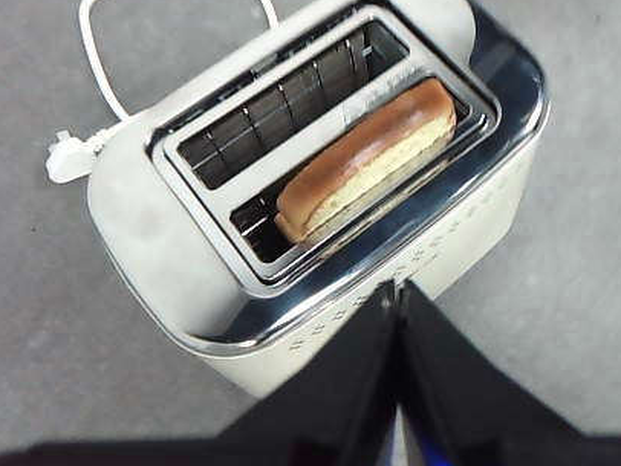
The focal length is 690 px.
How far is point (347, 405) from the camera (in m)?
0.09
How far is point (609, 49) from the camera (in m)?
0.61
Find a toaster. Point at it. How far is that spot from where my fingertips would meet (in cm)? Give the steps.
Where the fingertips would meet: at (402, 329), depth ≈ 12.3 cm
Toaster: at (190, 176), depth ≈ 36.9 cm
Ahead = object depth − fingertip depth = 36.9 − 12.3 = 24.6 cm
Right of the fingertips ≈ -11.1 cm
Down from the fingertips ≈ -2.2 cm
Straight-line distance = √(ahead² + right² + down²) = √(24.6² + (-11.1)² + (-2.2)²) = 27.1 cm
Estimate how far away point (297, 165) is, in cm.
37.2
